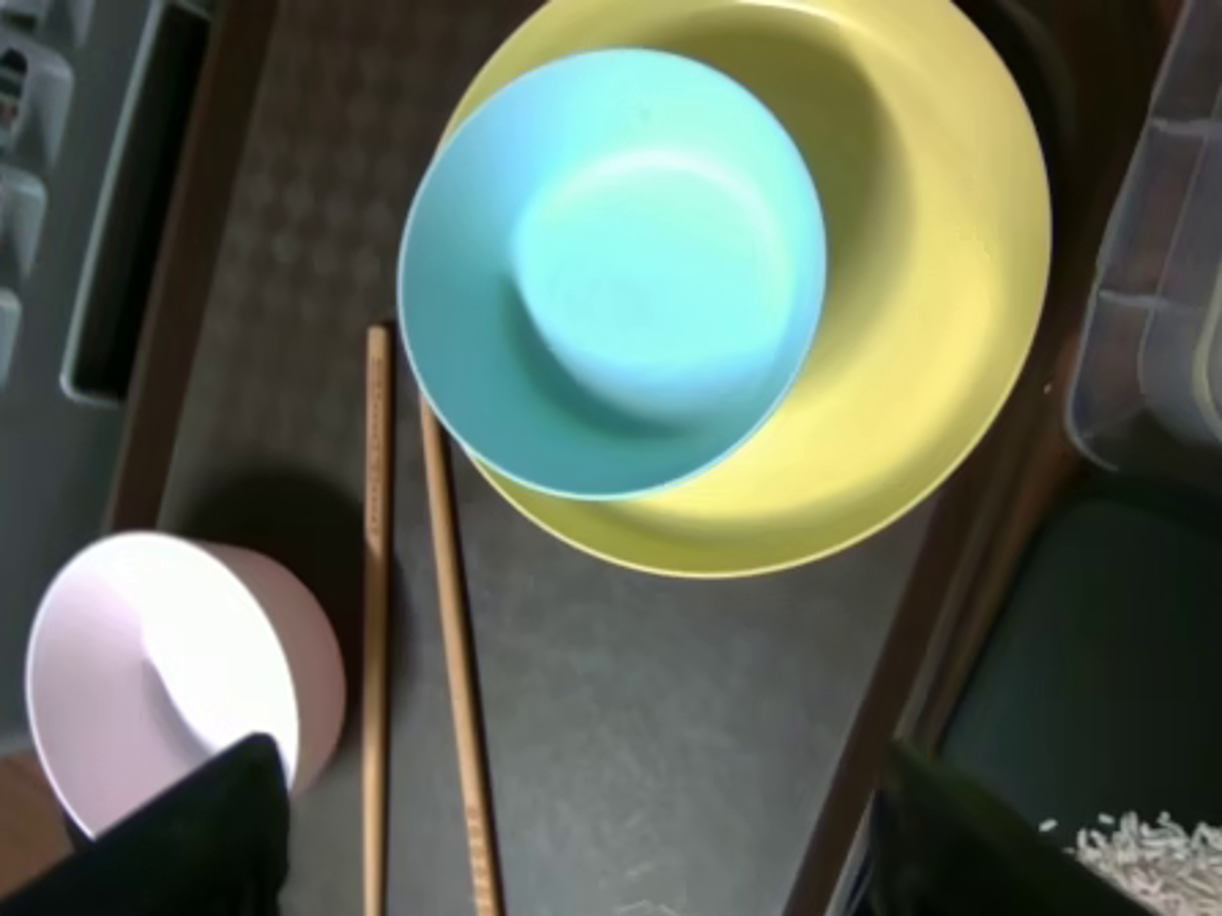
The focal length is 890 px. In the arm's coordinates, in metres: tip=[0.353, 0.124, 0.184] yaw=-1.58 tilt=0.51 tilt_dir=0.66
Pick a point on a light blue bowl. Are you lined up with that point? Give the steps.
Light blue bowl: pixel (616, 244)
Spot straight below the gripper: (774, 583)
Offset right in the picture ≈ -0.050 m
Offset up in the picture ≈ 0.107 m
Picture right, in the arm's axes = (cos(yaw), sin(yaw)) = (cos(-1.58), sin(-1.58)) = (-0.009, -1.000)
Picture up, in the arm's axes = (-sin(yaw), cos(yaw)) = (1.000, -0.009)
Move = offset right × picture right + offset up × picture up = -0.050 × (-0.009, -1.000) + 0.107 × (1.000, -0.009) = (0.107, 0.049) m
Target = tip + move = (0.353, 0.124) + (0.107, 0.049) = (0.460, 0.173) m
Length of the move = √(0.107² + 0.049²) = 0.118 m
Lined up (within 0.02 m)? 0.118 ≥ 0.02, so no
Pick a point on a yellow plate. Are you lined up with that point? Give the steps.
Yellow plate: pixel (878, 72)
Spot straight below the gripper: (774, 583)
Offset right in the picture ≈ 0.030 m
Offset up in the picture ≈ 0.150 m
Picture right, in the arm's axes = (cos(yaw), sin(yaw)) = (cos(-1.58), sin(-1.58)) = (-0.009, -1.000)
Picture up, in the arm's axes = (-sin(yaw), cos(yaw)) = (1.000, -0.009)
Move = offset right × picture right + offset up × picture up = 0.030 × (-0.009, -1.000) + 0.150 × (1.000, -0.009) = (0.150, -0.031) m
Target = tip + move = (0.353, 0.124) + (0.150, -0.031) = (0.503, 0.093) m
Length of the move = √(0.150² + (-0.031)²) = 0.153 m
Lined up (within 0.02 m)? 0.153 ≥ 0.02, so no
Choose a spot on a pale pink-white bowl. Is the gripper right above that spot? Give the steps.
Pale pink-white bowl: pixel (184, 652)
Spot straight below the gripper: (774, 583)
Offset right in the picture ≈ -0.227 m
Offset up in the picture ≈ -0.038 m
Picture right, in the arm's axes = (cos(yaw), sin(yaw)) = (cos(-1.58), sin(-1.58)) = (-0.009, -1.000)
Picture up, in the arm's axes = (-sin(yaw), cos(yaw)) = (1.000, -0.009)
Move = offset right × picture right + offset up × picture up = -0.227 × (-0.009, -1.000) + (-0.038) × (1.000, -0.009) = (-0.036, 0.227) m
Target = tip + move = (0.353, 0.124) + (-0.036, 0.227) = (0.317, 0.351) m
Length of the move = √((-0.036)² + 0.227²) = 0.230 m
Lined up (within 0.02 m)? 0.230 ≥ 0.02, so no
